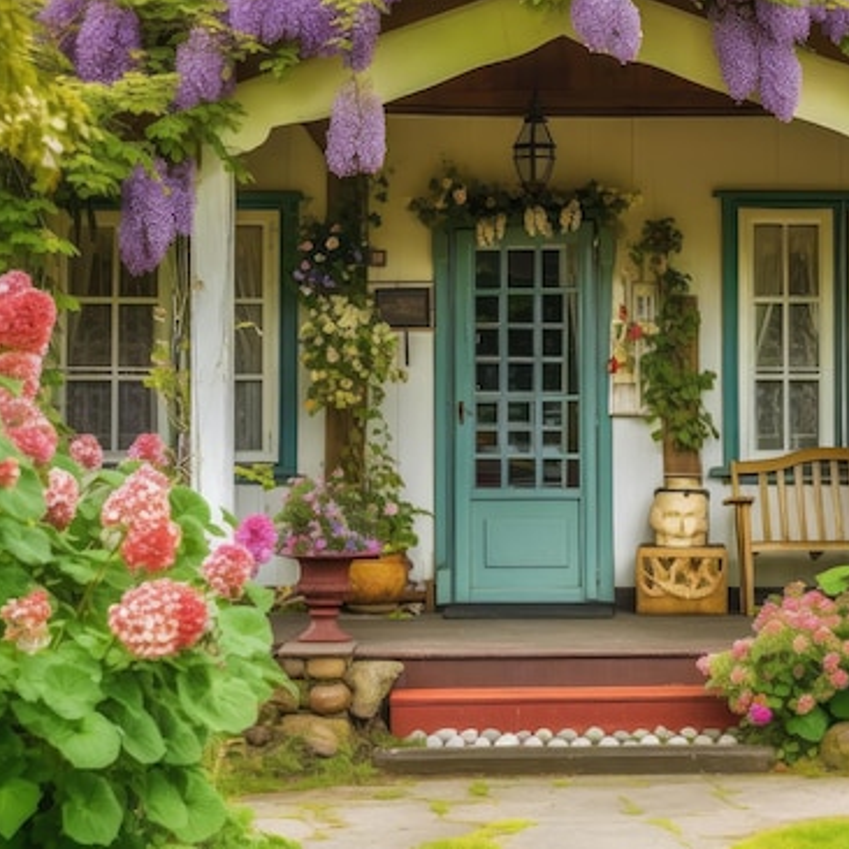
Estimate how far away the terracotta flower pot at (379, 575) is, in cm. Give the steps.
Edges: (348, 578), (409, 578)
Real size ≈ 30.0 cm
Size in pixels = 409 - 348 = 61 px
Focal length ≈ 1810 px
Distance from the camera = focal length × real size / size in pixels = 1810 × 30.0 / 61 = 890.2 cm
